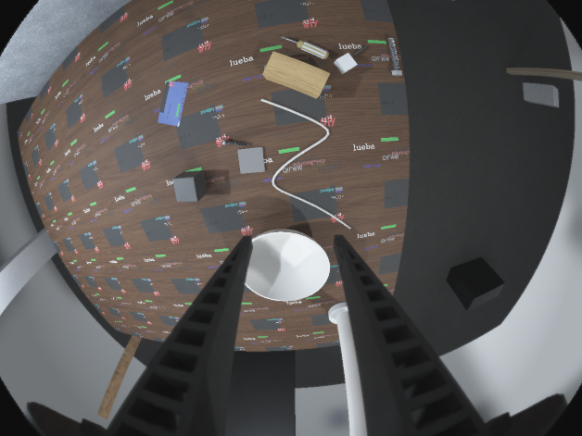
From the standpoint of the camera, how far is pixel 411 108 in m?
1.037

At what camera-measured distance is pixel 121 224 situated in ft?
1.422

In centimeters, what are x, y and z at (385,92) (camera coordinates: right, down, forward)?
(17.1, -22.8, 30.0)

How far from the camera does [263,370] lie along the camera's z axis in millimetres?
1454

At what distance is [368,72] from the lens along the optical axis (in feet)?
0.936

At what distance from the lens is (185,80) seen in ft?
0.953

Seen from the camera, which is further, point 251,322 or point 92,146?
point 251,322

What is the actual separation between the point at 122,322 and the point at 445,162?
2220mm

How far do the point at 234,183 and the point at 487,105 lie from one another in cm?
192.2

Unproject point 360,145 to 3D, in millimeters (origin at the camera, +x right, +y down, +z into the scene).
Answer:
(128, -132, 349)

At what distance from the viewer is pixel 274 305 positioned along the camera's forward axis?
0.548m

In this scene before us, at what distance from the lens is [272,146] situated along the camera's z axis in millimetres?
354

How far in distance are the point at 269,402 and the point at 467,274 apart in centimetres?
215.5

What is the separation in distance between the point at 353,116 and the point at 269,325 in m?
0.614

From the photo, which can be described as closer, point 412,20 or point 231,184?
point 231,184

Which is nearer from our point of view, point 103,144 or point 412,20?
point 103,144

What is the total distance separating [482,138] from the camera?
1062mm
